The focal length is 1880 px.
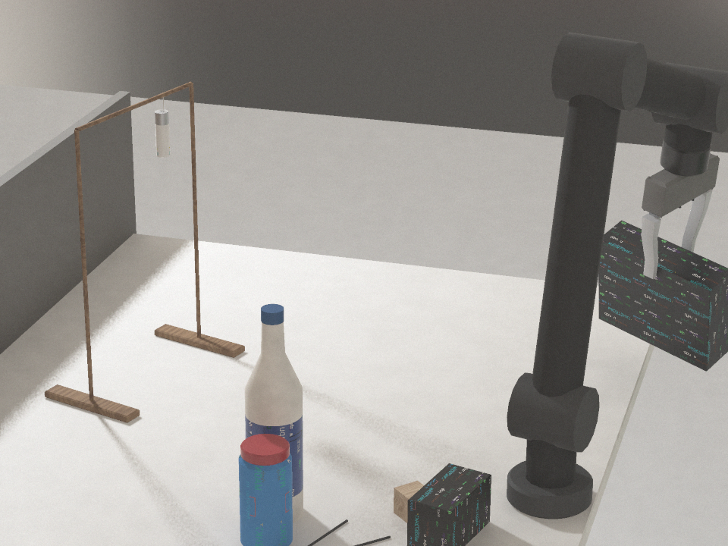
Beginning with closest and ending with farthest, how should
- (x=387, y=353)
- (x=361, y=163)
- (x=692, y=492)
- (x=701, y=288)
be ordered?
(x=701, y=288), (x=387, y=353), (x=692, y=492), (x=361, y=163)

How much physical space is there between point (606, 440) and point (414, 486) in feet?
1.17

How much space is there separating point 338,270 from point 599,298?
0.57 metres

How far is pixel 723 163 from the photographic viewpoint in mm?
6700

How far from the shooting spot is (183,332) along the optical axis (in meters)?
3.06

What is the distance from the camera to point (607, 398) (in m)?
2.87

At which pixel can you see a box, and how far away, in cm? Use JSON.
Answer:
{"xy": [666, 300], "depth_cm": 283.7}

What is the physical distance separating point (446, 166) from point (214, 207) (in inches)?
35.15

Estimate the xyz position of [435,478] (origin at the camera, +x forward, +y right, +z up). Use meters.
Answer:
(2.487, 0.095, -0.271)

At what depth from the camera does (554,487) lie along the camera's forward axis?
8.329ft

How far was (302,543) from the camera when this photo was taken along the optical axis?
247.1 cm

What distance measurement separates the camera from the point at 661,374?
5.09 m

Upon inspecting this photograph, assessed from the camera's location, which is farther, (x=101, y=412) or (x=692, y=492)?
(x=692, y=492)

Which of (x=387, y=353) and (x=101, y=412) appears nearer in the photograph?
(x=101, y=412)

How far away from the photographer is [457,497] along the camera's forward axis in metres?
2.44

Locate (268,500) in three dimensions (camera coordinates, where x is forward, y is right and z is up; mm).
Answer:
(2408, -123, -291)

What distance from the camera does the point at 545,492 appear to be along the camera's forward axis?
8.297ft

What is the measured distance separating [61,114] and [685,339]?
467.8cm
